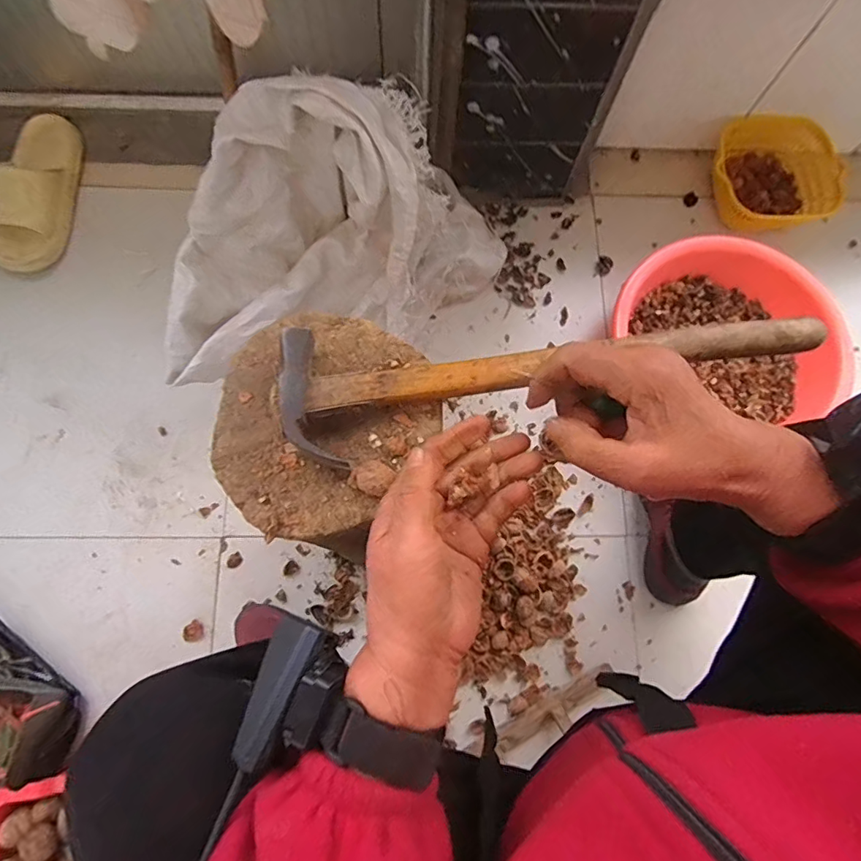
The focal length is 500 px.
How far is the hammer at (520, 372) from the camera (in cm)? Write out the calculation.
Opposite edges: (281, 348), (825, 341)
Physical size parallel to the image plane ≈ 36.6 cm
Size in the image = √((825 - 281)² + (348 - 341)²) = 544 px
Depth = focal length · physical size / size in the image = 500 · 36.6 / 544 = 33.6 cm
